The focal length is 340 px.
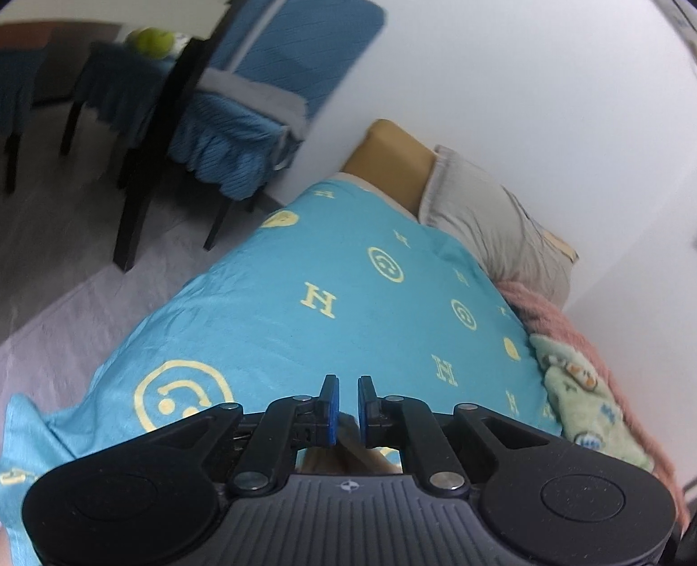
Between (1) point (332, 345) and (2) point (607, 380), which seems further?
(2) point (607, 380)

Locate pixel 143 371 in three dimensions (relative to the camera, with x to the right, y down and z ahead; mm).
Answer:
(-159, 66, 217)

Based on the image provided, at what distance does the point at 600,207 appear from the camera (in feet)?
3.440

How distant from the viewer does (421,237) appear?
0.832 m

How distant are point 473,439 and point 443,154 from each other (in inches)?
41.18

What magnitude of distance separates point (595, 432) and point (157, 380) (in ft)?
2.654

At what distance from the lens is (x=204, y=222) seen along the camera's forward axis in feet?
3.388

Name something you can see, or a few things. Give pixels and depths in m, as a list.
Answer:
- blue-covered chair (240, 139): 0.763 m

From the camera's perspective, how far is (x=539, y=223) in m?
1.131

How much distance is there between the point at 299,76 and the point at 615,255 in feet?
4.814

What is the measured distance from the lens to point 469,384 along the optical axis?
0.466 meters

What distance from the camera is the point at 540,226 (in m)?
1.059

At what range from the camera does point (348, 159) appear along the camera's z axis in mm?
1041

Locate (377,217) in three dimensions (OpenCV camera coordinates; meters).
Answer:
(0.066, -0.148, 0.748)

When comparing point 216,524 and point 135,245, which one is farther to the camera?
point 135,245

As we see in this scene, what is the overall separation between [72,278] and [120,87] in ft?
1.840

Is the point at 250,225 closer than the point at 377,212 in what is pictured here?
No

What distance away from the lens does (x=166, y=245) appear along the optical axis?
0.861 metres
